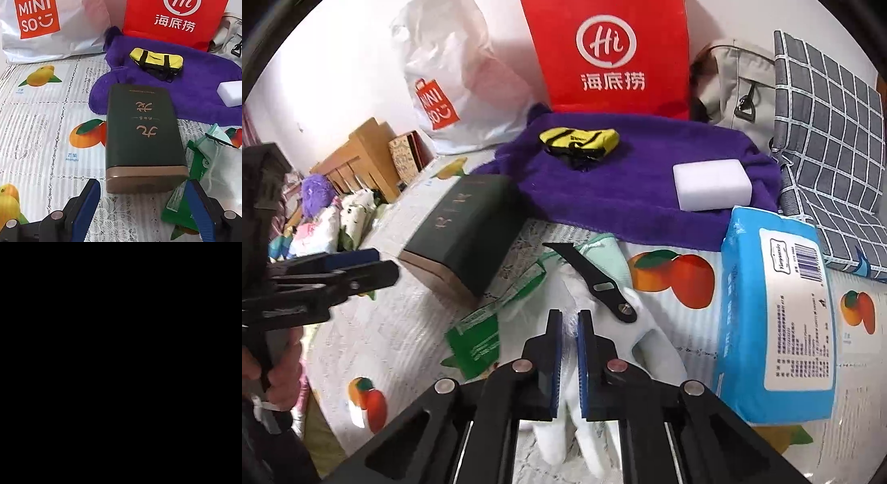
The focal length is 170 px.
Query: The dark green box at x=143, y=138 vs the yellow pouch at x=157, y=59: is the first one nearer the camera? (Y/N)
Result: Y.
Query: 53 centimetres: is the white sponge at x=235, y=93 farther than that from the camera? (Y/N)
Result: N.
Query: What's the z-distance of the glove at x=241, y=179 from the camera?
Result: Depth: 16 centimetres.
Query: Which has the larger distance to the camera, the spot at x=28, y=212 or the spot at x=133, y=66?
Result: It's the spot at x=133, y=66.
